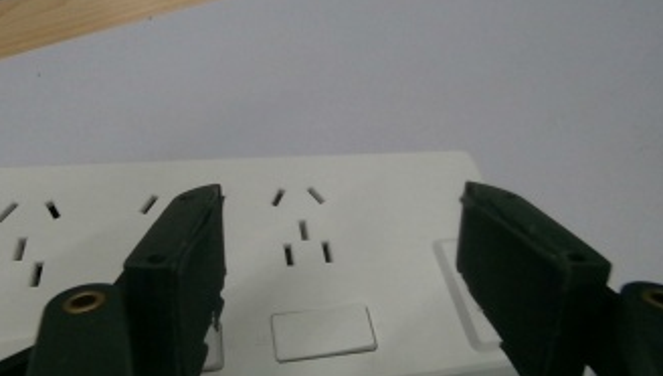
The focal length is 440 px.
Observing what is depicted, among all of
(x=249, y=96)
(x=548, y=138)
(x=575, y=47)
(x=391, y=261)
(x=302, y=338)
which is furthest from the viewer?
(x=575, y=47)

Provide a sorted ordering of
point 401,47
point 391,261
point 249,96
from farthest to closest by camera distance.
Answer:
point 401,47, point 249,96, point 391,261

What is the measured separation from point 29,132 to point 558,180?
9.77 inches

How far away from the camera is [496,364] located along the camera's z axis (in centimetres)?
13.2

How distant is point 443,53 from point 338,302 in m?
0.197

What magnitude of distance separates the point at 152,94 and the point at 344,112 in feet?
0.316

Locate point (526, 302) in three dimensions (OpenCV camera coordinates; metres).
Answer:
(0.034, 0.020, 0.079)

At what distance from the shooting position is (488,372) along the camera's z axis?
13.4cm

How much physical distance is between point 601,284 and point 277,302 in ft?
0.280

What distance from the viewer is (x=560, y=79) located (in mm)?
281

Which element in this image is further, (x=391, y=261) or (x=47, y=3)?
(x=47, y=3)

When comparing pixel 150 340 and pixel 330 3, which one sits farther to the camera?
pixel 330 3

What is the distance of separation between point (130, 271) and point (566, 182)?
214mm

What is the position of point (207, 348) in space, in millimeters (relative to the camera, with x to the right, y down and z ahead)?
(-32, 41, 108)

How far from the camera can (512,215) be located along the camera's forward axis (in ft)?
0.280

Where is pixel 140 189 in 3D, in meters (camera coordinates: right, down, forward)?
(-0.066, 0.000, 0.145)

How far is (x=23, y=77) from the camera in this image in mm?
202

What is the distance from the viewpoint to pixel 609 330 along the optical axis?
0.070 m

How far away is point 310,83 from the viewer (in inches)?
9.30

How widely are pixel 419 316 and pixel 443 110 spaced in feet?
0.452

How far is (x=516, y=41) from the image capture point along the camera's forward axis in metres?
0.301

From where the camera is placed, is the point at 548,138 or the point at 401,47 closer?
the point at 548,138

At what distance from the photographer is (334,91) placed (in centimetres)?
23.6
